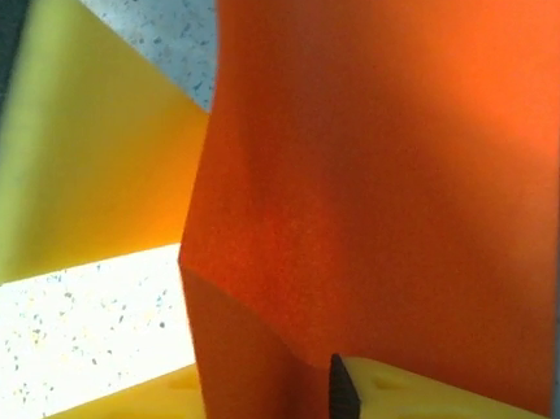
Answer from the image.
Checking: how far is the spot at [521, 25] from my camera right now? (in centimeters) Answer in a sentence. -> Looking through the camera, the spot at [521, 25] is about 8.6 centimeters away.
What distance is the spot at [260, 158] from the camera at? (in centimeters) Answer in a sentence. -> The camera is separated from the spot at [260, 158] by 10.4 centimeters.
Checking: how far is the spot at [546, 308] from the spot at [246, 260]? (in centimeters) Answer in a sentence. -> The distance separating the spot at [546, 308] and the spot at [246, 260] is roughly 4.9 centimeters.
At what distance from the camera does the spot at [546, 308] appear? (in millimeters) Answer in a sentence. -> Looking through the camera, the spot at [546, 308] is about 80 millimeters away.
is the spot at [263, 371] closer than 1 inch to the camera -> No.
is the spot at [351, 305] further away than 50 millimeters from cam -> Yes.
